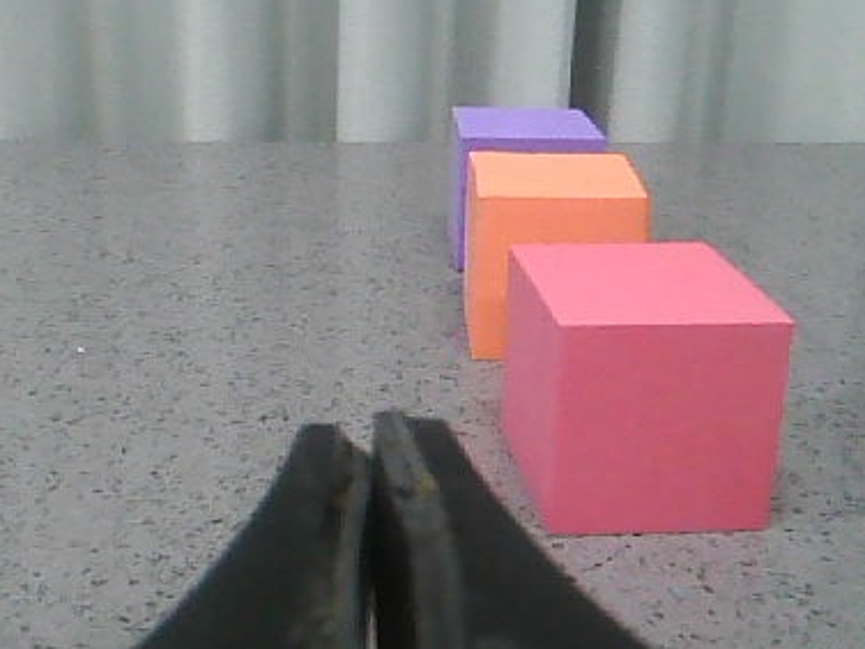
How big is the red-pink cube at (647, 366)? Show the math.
Real size ≈ 8.2 cm
Endpoints: (647, 245), (647, 530)
Size in pixels = 530 - 245 = 285 px
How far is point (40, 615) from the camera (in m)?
0.266
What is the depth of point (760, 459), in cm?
29.7
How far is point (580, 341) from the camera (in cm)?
28.3
